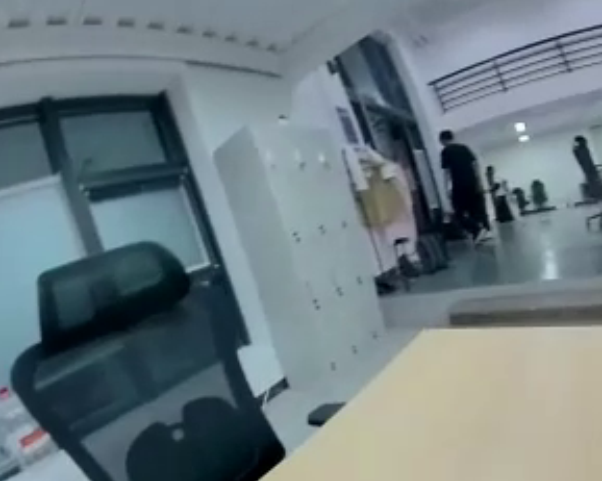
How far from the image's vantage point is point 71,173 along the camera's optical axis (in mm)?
1800

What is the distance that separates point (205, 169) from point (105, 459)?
85.21 inches

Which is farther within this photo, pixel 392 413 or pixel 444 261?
pixel 444 261

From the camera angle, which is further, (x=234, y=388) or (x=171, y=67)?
(x=171, y=67)

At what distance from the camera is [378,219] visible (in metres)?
3.625

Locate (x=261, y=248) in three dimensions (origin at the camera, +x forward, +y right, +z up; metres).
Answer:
(2.140, -0.261, -0.051)

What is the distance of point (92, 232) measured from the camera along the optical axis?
1.787 m

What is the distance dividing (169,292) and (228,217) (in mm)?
1658

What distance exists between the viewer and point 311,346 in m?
2.005

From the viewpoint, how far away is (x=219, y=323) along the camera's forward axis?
2.459ft

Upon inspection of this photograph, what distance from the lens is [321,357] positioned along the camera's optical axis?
1969 mm

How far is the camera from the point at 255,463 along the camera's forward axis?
62.5 cm

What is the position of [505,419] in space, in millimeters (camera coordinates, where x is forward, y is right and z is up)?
(316, 258, -193)

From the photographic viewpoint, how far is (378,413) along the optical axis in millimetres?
403

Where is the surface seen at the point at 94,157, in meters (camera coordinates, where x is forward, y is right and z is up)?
(2.072, -1.443, 0.694)

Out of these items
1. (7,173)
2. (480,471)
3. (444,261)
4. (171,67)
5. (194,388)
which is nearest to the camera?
(480,471)

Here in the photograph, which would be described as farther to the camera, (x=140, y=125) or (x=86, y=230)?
(x=140, y=125)

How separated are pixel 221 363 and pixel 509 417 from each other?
0.599 meters

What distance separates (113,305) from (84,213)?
5.182 ft

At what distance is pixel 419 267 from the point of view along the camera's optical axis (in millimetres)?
3745

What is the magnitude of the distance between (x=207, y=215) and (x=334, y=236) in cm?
97.0

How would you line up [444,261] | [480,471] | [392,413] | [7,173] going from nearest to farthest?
[480,471] → [392,413] → [7,173] → [444,261]

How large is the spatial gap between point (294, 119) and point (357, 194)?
95.1 centimetres
